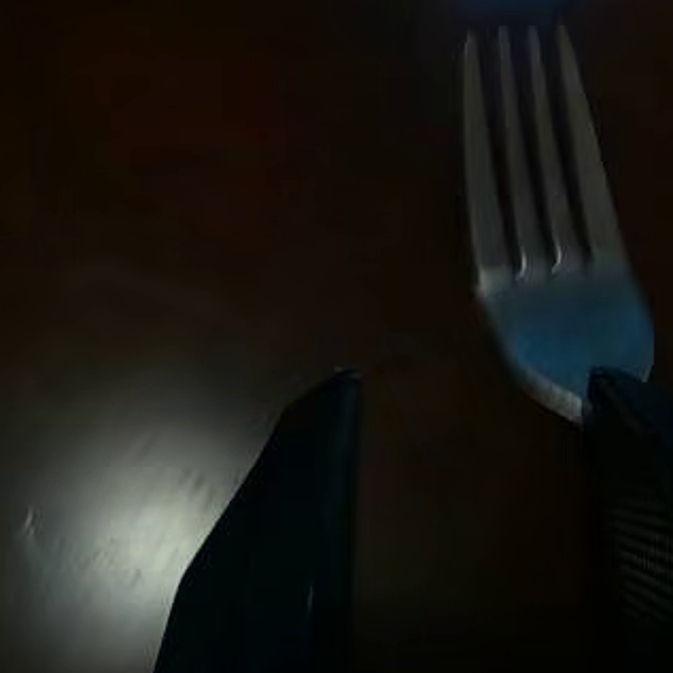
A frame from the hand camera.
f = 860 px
More than 1 cm wide: is that true of the fork? True or false? Answer: True
The fork — depth? Use cm. Just the number. Answer: 12.4
